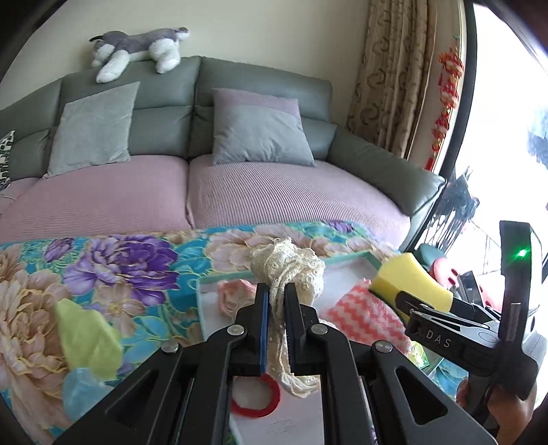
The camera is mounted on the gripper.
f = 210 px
Operator: how much farther is the green-rimmed tray located at (346, 257) compared to the floral tablecloth located at (120, 270)
[mm] Leave out the unit.
Robot: 83
Operator: Work out how far the point at (271, 329) is from the camera's viewpoint. [mm] Leave out the unit.
Robot: 107
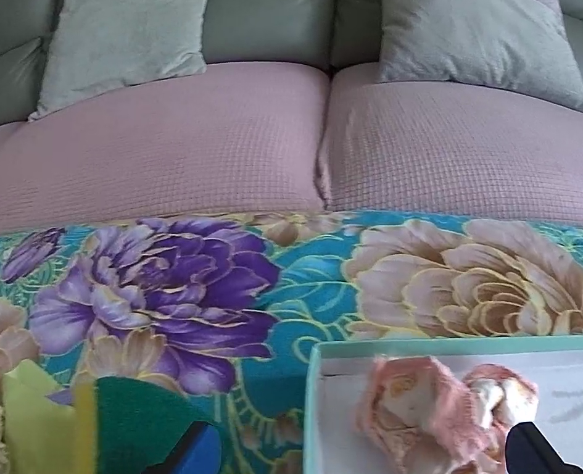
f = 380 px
Operator: how much farther is the grey sofa located at (486, 170) compared to the flowered blanket located at (153, 293)
[mm] Leave out the unit.
Robot: 113
Operator: Work out how far the pink cloth located at (440, 432) is from the camera's viewpoint. [mm] Leave out the unit.
Robot: 130
